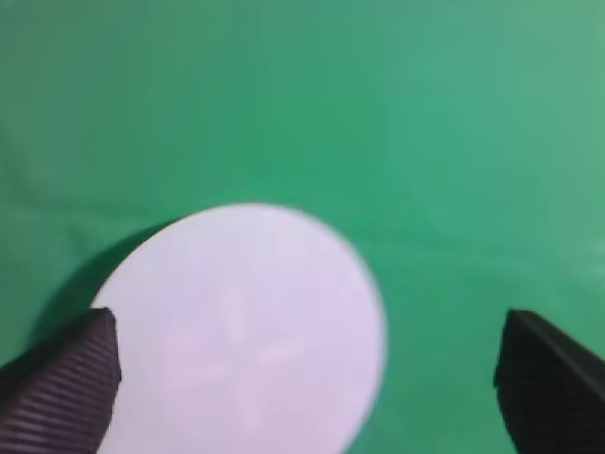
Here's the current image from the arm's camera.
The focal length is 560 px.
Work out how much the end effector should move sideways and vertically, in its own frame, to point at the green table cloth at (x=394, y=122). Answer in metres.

right 0.035m, up 0.021m

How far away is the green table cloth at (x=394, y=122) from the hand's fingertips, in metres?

about 0.136m

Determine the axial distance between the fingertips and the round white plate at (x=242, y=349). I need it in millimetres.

about 84mm

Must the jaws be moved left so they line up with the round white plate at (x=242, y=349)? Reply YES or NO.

YES

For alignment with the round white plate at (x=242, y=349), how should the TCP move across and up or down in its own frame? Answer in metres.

left 0.027m, down 0.059m

